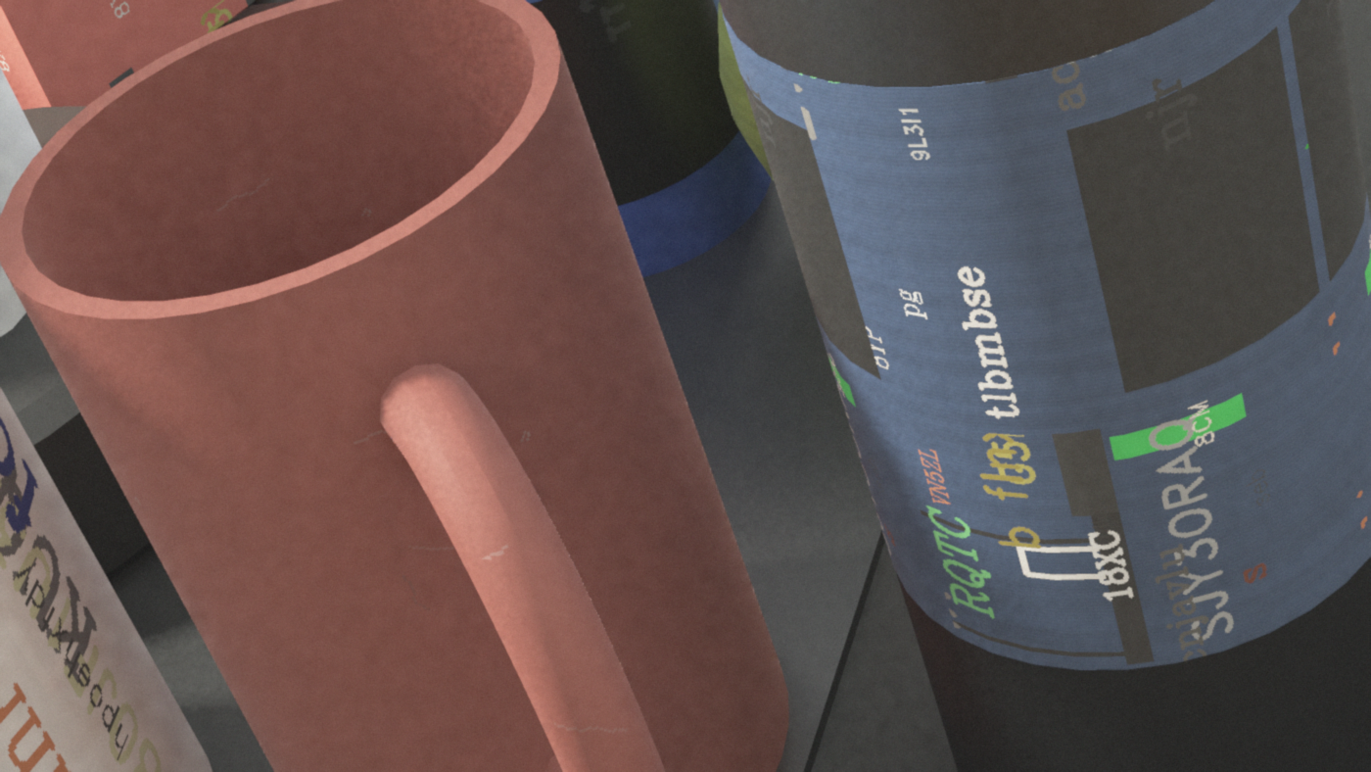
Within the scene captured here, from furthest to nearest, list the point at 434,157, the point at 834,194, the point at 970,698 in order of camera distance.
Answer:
the point at 434,157
the point at 970,698
the point at 834,194

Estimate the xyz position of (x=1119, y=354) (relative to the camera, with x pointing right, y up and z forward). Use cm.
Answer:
(4.2, 0.3, 24.2)

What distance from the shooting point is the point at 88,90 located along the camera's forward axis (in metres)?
0.531

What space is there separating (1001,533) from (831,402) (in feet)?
0.405

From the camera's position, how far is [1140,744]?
27.5 centimetres

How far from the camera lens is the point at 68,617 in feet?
0.997

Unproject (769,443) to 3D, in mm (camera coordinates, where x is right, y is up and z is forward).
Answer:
(13, -9, 380)

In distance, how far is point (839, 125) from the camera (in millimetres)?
236

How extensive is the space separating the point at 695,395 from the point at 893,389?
13.9 cm

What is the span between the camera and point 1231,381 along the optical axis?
0.247 meters

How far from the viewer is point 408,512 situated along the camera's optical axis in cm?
27.1

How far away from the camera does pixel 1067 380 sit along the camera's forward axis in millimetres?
245

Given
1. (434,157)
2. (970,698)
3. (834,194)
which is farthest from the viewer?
(434,157)

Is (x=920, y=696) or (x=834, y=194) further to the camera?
(x=920, y=696)

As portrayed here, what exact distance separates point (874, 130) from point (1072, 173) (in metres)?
0.019

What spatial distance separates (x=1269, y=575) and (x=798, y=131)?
70 mm

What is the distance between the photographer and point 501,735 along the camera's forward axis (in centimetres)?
29.1

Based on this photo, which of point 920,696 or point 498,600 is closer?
point 498,600

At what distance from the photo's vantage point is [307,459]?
0.873ft

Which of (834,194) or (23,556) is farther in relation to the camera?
(23,556)

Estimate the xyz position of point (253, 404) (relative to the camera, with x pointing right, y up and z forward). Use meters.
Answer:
(-0.045, -0.002, 0.262)

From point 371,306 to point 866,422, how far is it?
0.178 feet

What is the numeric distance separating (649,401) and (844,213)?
2.14 inches
